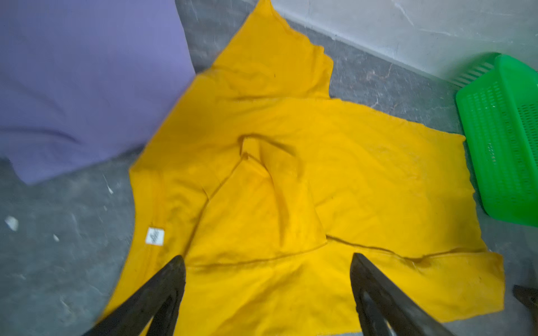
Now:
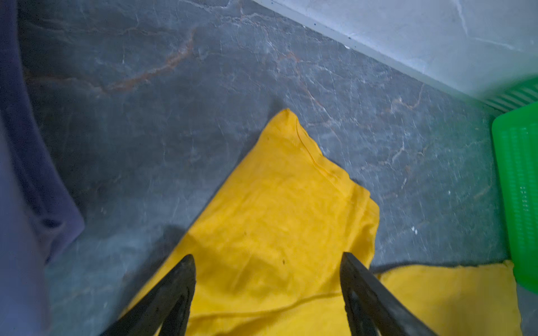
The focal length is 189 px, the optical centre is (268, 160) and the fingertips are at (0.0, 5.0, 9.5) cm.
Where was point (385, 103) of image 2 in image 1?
[362, 73]
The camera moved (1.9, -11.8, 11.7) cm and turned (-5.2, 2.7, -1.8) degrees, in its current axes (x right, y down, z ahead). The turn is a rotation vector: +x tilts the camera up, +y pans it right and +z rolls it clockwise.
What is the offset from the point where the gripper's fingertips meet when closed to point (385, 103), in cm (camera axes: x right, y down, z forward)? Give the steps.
In image 1: (362, 73)
Lens distortion: small, but non-square pixels can throw off triangulation
Depth by eye ≈ 24.8 cm
Right of the camera ≈ 15.4 cm
Down from the camera ≈ -7.0 cm
From the fingertips = (right, down, depth) - fingertips = (15.4, -7.0, 24.8) - (0.0, 5.0, 9.5) = (15.4, -12.0, 15.3) cm
Between the fingers? no
